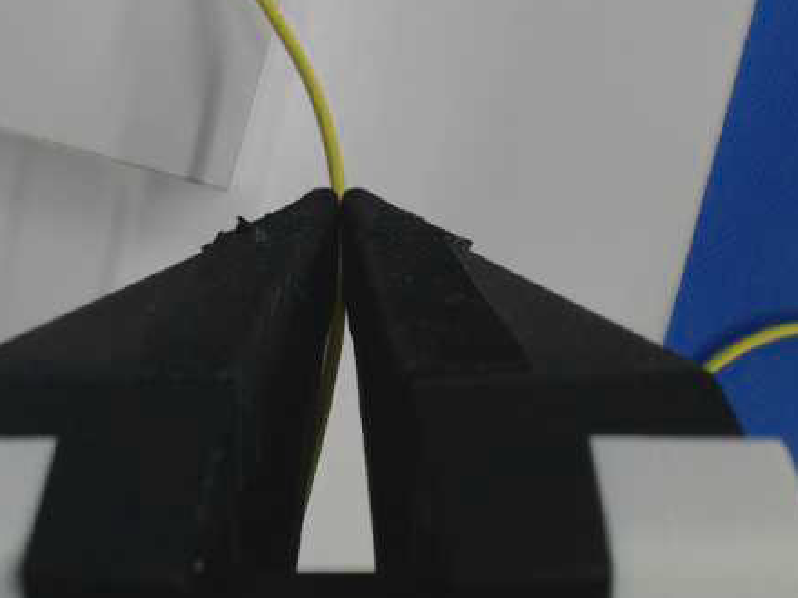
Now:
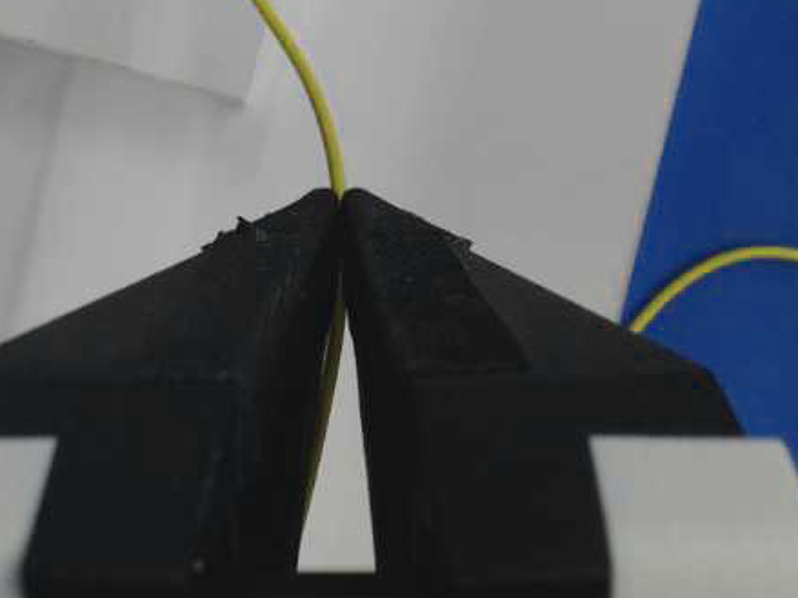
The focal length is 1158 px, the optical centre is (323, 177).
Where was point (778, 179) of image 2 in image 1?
out of view
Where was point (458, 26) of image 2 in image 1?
[475, 87]
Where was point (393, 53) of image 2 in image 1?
[401, 119]
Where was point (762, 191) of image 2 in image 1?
out of view
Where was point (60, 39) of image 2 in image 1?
[22, 121]
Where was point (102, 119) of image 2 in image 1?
[76, 199]
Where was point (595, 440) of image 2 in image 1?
on the gripper
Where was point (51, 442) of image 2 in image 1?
on the gripper
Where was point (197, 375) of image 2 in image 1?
on the gripper
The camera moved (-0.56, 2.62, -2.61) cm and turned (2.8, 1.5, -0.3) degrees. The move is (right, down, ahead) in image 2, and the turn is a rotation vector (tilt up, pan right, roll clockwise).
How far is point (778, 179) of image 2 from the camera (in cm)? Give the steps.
Same point in image 1: out of view, so can't triangulate
Depth ≈ 26.1 cm
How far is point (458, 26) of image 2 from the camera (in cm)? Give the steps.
Same point in image 1: (475, 87)
Lens distortion: small
With the camera's turn undone = (475, 87) rotated by (-2.8, -1.5, 0.3) degrees = (444, 145)
Parallax in y = 145 - 26 = 119 px
Pixels from centre = 145 - 177 = -32 px
Depth = (focal length * move down - pixels from centre * move ahead) / parallax = (1158 * 2.62 - (-32) * (-2.61)) / 119 = (3033.96 - 83.52) / 119 = 2950.44 / 119 = 24.8 cm
